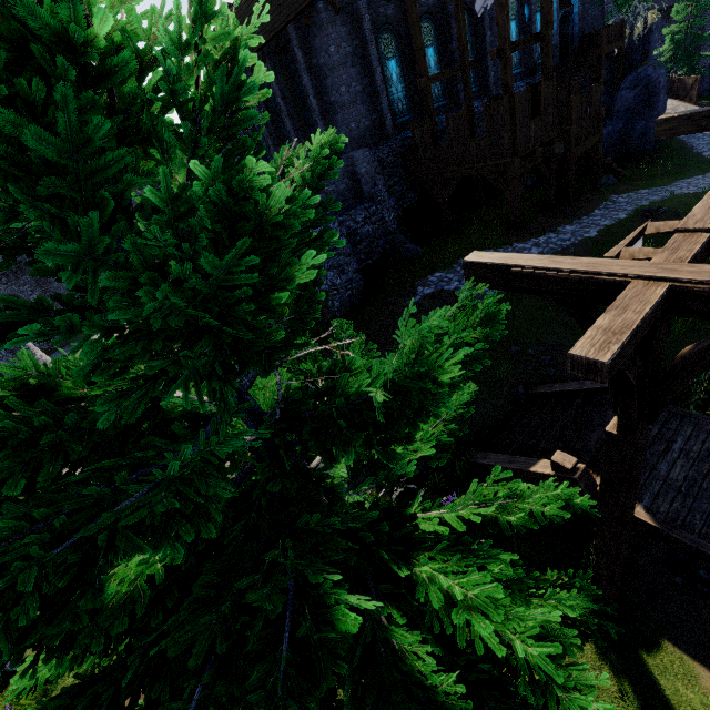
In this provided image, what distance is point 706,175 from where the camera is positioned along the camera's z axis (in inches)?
835

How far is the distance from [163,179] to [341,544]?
2.08m

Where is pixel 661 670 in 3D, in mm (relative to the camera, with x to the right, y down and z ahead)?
(4783, 4921, 5535)

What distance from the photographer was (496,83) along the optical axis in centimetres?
2269

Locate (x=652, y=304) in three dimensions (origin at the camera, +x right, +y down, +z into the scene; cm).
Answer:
(218, -37, 260)

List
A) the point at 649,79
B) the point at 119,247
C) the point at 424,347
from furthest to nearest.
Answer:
1. the point at 649,79
2. the point at 119,247
3. the point at 424,347

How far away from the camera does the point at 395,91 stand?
1845cm

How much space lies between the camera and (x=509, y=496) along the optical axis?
13.2ft

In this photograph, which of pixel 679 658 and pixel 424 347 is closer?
pixel 424 347

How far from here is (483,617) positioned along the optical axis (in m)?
2.40

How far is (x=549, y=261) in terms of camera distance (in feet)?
11.5

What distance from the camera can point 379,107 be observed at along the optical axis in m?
17.8

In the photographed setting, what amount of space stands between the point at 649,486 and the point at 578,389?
3.01m

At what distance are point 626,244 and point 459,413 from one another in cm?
282

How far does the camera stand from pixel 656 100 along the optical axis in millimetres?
26141

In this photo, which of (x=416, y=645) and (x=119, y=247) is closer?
(x=119, y=247)

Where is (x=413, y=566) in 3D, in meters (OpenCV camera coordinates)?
(0.47, 1.70, 2.86)

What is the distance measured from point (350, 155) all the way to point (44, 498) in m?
18.3

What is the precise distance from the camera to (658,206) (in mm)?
16188

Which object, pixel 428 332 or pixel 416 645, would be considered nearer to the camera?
pixel 428 332

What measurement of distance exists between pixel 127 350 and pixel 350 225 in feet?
55.2

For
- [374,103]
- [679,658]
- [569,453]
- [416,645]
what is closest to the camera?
[416,645]

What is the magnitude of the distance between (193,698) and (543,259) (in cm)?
412
